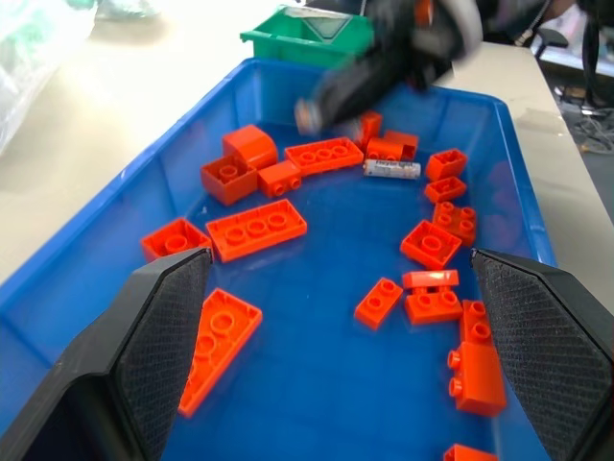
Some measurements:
Camera-to-pixel (416, 83) range? Tell me briefly.
About 23.1 cm from the camera.
Estimate the camera's range to pixel (581, 180). Tell me briefly.
Roughly 35.3 cm.
Please report the distance between the lens and pixel (129, 266). Answer in a sentence.
Pixel (129, 266) sits about 21.3 cm away.
Say which is more distant from the camera: pixel (527, 303) or pixel (196, 432). Answer in a sentence.
I think pixel (196, 432).
